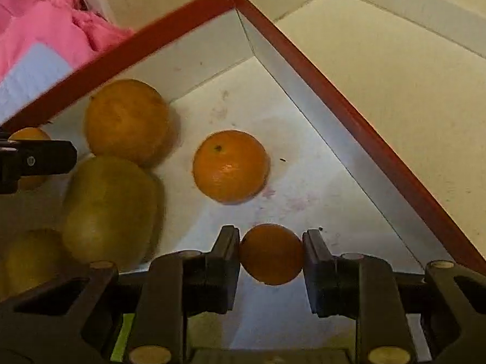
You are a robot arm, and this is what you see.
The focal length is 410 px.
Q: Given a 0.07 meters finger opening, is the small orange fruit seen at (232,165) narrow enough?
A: yes
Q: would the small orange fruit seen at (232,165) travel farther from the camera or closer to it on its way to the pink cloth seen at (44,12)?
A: farther
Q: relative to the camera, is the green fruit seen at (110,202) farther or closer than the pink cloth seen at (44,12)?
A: closer
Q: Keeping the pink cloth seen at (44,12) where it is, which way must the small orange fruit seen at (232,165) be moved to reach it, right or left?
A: left
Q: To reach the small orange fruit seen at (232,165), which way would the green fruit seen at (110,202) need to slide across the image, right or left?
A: right
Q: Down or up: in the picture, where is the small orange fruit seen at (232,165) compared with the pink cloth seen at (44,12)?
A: down
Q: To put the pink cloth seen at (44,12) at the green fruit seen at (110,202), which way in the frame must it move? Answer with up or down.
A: down
